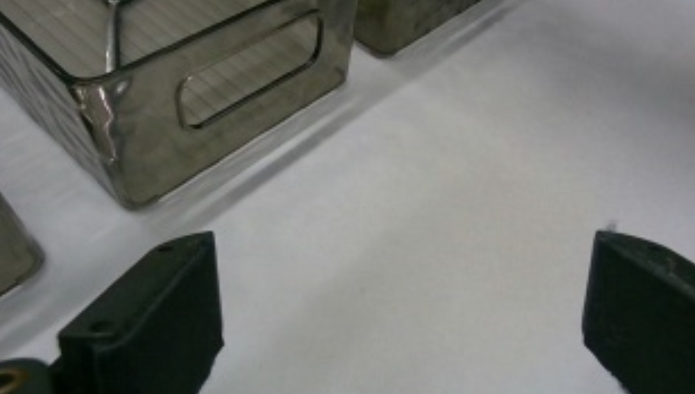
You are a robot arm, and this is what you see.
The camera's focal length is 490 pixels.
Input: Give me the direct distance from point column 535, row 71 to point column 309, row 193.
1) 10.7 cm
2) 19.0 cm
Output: 2)
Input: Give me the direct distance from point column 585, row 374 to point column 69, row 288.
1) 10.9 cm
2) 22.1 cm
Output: 2)
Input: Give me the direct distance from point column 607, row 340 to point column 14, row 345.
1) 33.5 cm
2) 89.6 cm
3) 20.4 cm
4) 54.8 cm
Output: 3)
